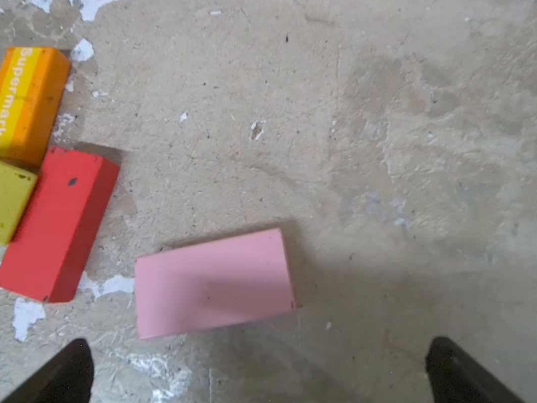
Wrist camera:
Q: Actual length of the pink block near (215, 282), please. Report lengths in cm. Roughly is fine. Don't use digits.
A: Six centimetres
